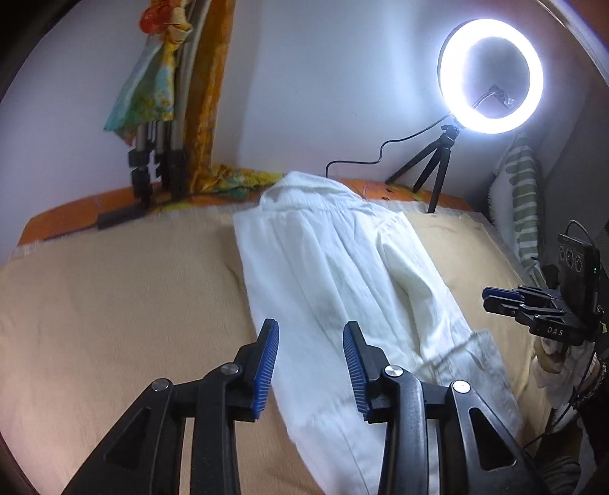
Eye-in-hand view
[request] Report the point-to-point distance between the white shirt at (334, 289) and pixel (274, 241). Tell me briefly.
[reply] About 2.8 inches, straight-line.
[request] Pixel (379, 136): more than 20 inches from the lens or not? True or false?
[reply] false
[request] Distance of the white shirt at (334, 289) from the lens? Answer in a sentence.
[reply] The depth is 7.8 inches.
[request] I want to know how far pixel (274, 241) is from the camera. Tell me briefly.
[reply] 8.6 inches, roughly.
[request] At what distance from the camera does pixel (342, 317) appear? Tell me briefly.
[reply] 7.4 inches, roughly.
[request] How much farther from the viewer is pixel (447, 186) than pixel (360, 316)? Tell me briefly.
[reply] by 15.1 inches
